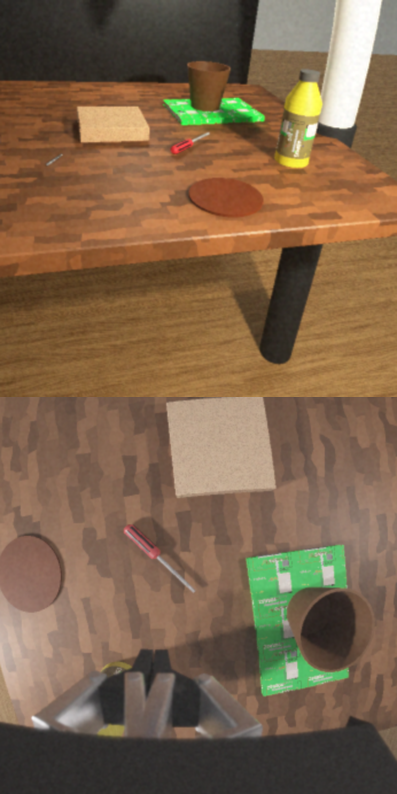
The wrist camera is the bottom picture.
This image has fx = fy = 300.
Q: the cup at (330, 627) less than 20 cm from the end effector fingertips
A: Nope.
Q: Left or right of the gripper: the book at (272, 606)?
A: Right, that's it.
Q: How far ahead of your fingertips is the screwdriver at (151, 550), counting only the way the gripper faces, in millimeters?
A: The screwdriver at (151, 550): 225 mm.
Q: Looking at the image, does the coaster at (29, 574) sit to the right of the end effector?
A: Nope.
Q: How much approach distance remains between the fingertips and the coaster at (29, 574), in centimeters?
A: 24.0 cm in the pointing direction.
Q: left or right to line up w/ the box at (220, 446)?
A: Right, that's it.
